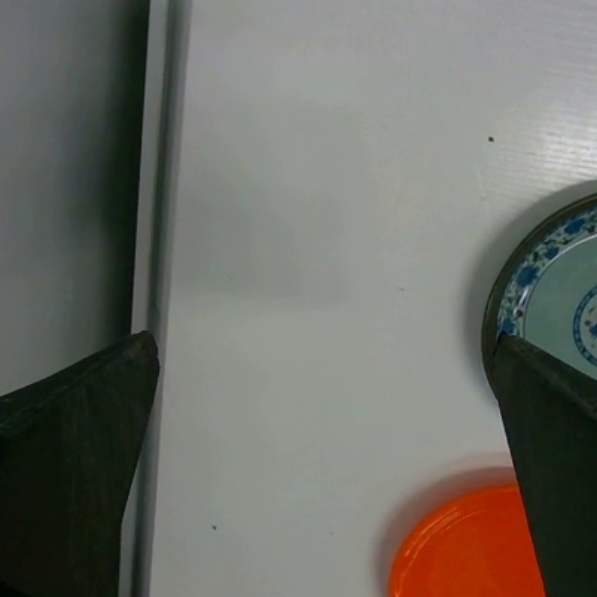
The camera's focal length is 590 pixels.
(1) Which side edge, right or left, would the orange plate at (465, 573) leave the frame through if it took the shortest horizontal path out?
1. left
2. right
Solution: 2
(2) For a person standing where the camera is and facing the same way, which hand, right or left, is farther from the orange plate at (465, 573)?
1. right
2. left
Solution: 2
